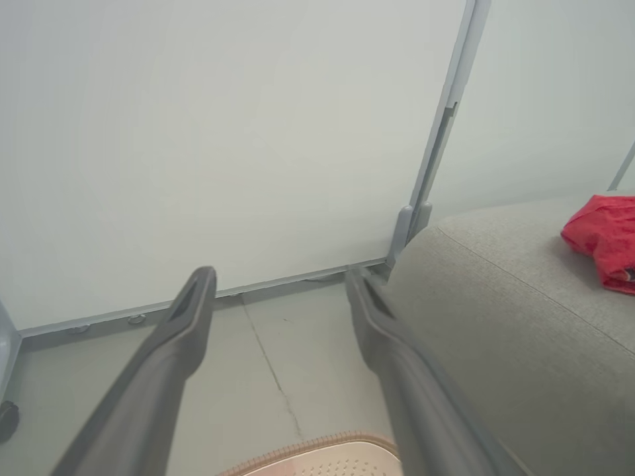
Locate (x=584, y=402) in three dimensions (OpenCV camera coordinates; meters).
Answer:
(0.306, 0.188, 0.375)

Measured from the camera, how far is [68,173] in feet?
1.59

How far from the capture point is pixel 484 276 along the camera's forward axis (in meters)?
0.49

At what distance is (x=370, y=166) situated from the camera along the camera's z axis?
2.592ft

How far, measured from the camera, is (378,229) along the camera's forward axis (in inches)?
36.02

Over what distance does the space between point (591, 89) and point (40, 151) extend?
4.610 ft

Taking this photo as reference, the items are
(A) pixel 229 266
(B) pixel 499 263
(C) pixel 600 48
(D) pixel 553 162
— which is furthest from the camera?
(D) pixel 553 162

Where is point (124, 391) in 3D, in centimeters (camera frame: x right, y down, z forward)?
(-4.0, 3.2, 6.1)

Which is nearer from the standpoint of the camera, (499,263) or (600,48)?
(499,263)

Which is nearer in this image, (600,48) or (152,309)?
(152,309)

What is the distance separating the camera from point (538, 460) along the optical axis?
0.42 meters

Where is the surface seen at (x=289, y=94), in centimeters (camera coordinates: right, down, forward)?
(-5.3, -26.8, 60.9)

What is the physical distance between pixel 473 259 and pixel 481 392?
0.20 metres

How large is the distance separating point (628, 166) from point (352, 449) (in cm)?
163.1

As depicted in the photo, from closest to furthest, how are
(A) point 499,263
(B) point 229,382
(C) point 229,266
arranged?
1. (A) point 499,263
2. (B) point 229,382
3. (C) point 229,266

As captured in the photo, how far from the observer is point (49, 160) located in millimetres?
462

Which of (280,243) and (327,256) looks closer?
(280,243)

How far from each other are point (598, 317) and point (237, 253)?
60.9 cm

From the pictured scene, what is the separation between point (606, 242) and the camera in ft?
1.33

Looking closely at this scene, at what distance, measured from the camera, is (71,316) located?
596 mm

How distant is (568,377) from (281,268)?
57.5 cm

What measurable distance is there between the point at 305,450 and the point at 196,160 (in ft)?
1.63

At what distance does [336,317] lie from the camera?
0.84 metres
